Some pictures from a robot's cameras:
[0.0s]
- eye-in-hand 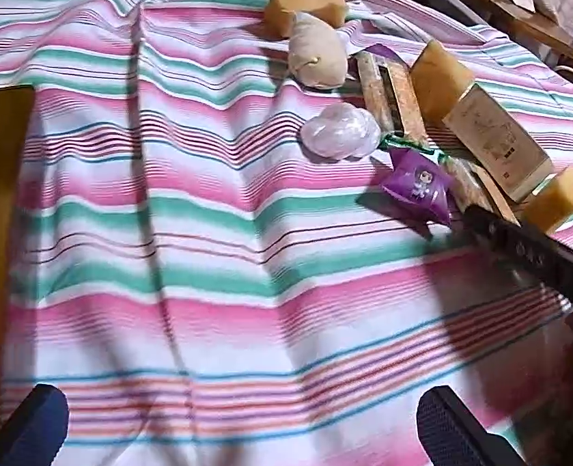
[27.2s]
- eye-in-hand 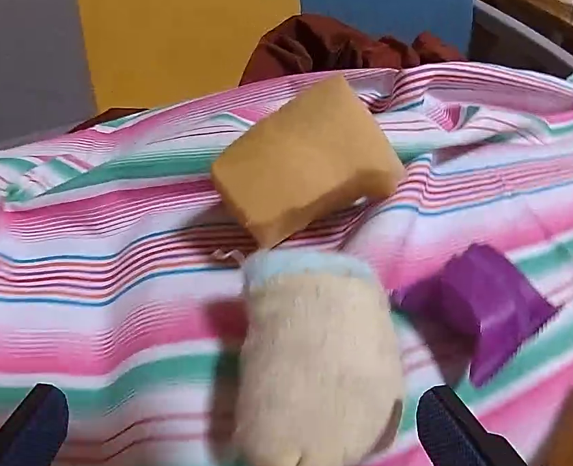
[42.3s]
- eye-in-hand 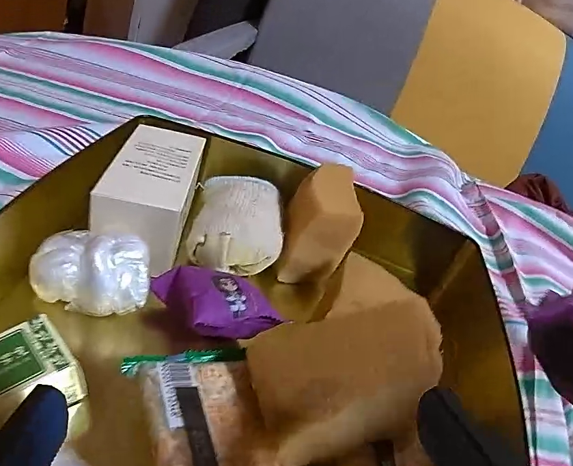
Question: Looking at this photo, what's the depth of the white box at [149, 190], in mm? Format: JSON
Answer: {"estimate_mm": 219}

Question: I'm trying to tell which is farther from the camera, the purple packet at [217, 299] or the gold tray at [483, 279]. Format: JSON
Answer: {"estimate": "gold tray"}

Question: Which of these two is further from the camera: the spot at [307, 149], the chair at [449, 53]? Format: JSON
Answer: {"estimate": "chair at [449, 53]"}

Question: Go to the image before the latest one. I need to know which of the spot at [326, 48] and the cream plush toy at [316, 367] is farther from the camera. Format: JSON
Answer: {"estimate": "spot at [326, 48]"}

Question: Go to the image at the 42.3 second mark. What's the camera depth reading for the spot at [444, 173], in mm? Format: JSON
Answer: {"estimate_mm": 452}

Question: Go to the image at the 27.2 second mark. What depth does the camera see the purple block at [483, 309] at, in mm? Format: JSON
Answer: {"estimate_mm": 151}

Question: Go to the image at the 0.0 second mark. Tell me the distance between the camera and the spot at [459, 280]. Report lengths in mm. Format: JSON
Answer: {"estimate_mm": 262}

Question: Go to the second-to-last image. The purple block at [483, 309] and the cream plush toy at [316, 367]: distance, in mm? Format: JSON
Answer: {"estimate_mm": 79}

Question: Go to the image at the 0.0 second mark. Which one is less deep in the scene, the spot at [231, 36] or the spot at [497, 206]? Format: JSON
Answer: {"estimate": "spot at [497, 206]"}

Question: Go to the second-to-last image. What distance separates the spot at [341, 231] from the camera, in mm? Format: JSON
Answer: {"estimate_mm": 202}

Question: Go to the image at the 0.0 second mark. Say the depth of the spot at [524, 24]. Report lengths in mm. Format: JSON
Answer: {"estimate_mm": 901}

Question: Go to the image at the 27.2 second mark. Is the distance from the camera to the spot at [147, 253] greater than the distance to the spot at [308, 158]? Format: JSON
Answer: {"estimate": true}

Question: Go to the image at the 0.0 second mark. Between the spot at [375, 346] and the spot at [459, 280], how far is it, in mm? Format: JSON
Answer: {"estimate_mm": 88}

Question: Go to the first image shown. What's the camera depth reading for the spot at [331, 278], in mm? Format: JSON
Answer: {"estimate_mm": 236}

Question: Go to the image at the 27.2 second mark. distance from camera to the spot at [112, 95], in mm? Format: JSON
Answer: {"estimate_mm": 674}

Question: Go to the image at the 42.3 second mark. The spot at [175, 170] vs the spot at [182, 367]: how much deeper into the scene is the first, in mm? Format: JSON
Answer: {"estimate_mm": 75}

